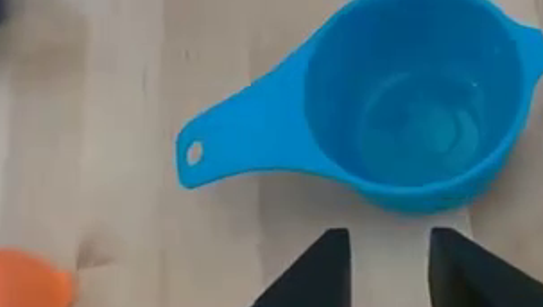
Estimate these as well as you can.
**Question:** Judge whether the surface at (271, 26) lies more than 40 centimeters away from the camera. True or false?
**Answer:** False.

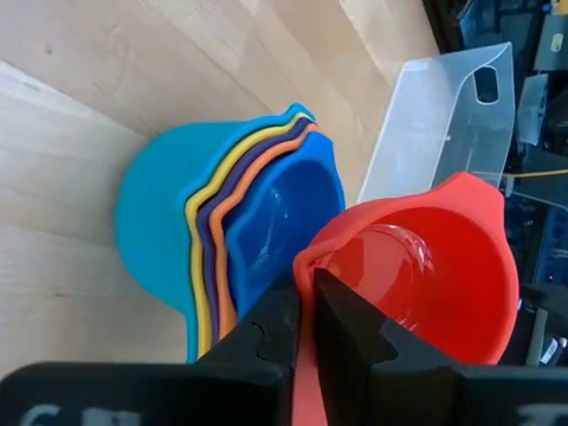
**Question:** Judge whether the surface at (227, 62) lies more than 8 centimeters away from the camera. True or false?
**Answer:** True.

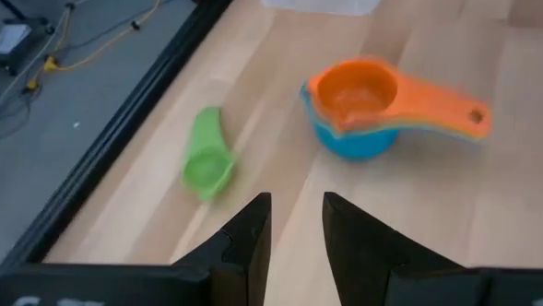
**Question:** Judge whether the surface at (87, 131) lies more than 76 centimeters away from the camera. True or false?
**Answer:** True.

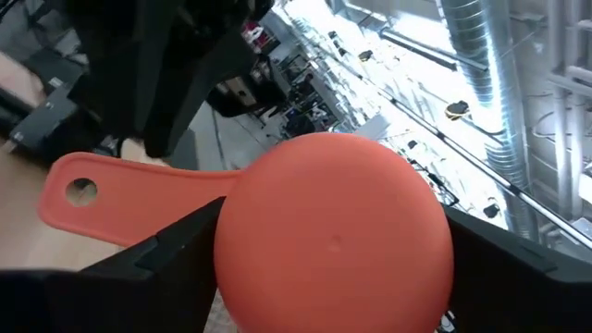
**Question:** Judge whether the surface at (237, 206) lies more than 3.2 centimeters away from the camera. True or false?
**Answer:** True.

